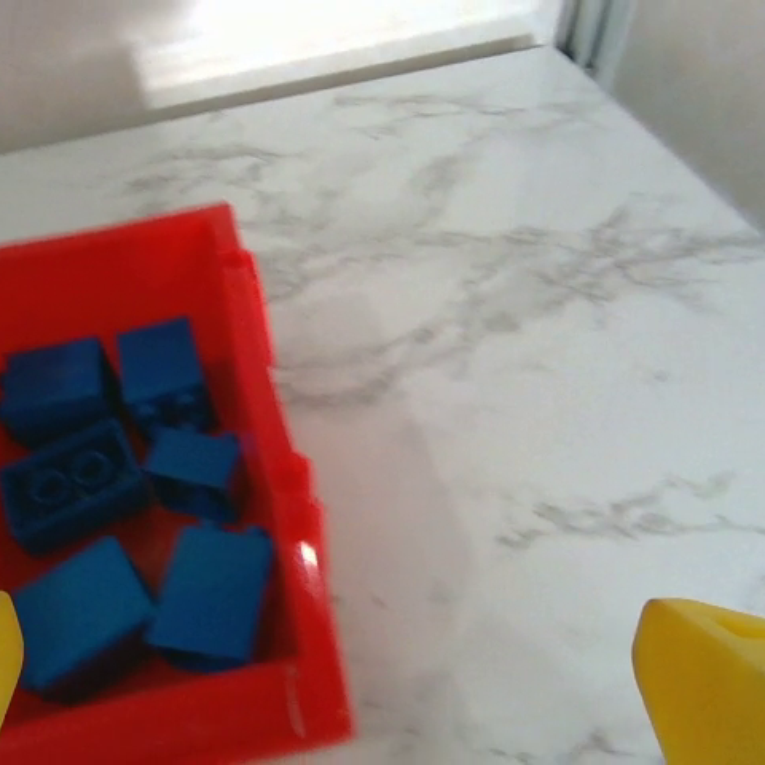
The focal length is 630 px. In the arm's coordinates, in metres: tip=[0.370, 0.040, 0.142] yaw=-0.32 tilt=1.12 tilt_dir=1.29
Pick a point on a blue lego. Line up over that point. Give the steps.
Blue lego: pixel (85, 614)
Where the gripper would land: (352, 748)
Gap right in the image: about -0.080 m
Gap up in the image: about 0.036 m
Image right, in the arm's axes = (cos(yaw), sin(yaw)) = (cos(-0.32), sin(-0.32)) = (0.949, -0.315)
Image up, in the arm's axes = (-sin(yaw), cos(yaw)) = (0.315, 0.949)
Move = gap right * image right + gap up * image up = -0.080 * (0.949, -0.315) + 0.036 * (0.315, 0.949) = (-0.065, 0.059) m
Goal = tip + move = (0.370, 0.040) + (-0.065, 0.059) = (0.305, 0.099) m
Length of the move = sqrt((-0.065)^2 + 0.059^2) = 0.088 m
Lined up before the move (within 0.02 m)? 0.088 >= 0.02, so no
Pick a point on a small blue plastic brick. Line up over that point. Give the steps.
Small blue plastic brick: pixel (77, 485)
Where the gripper would land: (352, 748)
Gap right in the image: about -0.101 m
Gap up in the image: about 0.088 m
Image right, in the arm's axes = (cos(yaw), sin(yaw)) = (cos(-0.32), sin(-0.32)) = (0.949, -0.315)
Image up, in the arm's axes = (-sin(yaw), cos(yaw)) = (0.315, 0.949)
Move = gap right * image right + gap up * image up = -0.101 * (0.949, -0.315) + 0.088 * (0.315, 0.949) = (-0.068, 0.115) m
Goal = tip + move = (0.370, 0.040) + (-0.068, 0.115) = (0.302, 0.155) m
Length of the move = sqrt((-0.068)^2 + 0.115^2) = 0.134 m
Lined up before the move (within 0.02 m)? 0.134 >= 0.02, so no
